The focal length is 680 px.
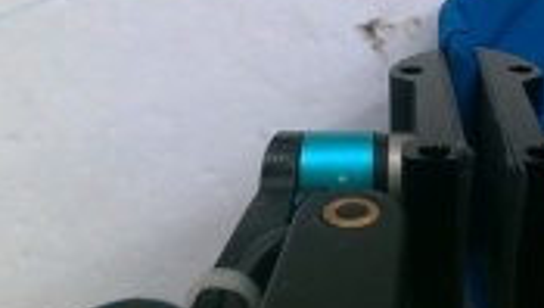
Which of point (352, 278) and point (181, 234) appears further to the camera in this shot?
point (181, 234)

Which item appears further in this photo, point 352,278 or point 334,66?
point 334,66

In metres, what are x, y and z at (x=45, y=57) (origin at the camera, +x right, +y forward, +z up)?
(-0.041, 0.133, 0.018)

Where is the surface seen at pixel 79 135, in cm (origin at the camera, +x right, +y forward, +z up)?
(-3.2, 12.5, 0.4)

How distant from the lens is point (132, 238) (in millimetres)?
115

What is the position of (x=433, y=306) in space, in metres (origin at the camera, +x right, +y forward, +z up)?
(0.020, 0.084, -0.019)

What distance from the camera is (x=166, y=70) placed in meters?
0.13

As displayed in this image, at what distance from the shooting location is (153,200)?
118mm

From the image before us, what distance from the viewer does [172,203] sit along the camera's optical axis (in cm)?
11.8

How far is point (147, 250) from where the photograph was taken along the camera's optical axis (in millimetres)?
114

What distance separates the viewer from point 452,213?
0.08 metres

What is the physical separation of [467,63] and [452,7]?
0.03 m

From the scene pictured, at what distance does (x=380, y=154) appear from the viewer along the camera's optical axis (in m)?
0.09

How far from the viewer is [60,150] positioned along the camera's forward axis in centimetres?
12.3

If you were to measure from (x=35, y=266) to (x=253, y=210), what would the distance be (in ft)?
0.15

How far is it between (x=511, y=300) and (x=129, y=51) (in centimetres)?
8.5

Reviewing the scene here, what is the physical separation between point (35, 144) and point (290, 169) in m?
0.06

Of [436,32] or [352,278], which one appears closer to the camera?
[352,278]

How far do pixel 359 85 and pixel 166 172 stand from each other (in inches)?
1.50

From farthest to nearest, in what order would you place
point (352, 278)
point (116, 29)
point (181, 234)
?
point (116, 29) → point (181, 234) → point (352, 278)

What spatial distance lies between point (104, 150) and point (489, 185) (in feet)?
0.22

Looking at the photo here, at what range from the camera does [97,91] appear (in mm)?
128

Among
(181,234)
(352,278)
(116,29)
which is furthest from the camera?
(116,29)
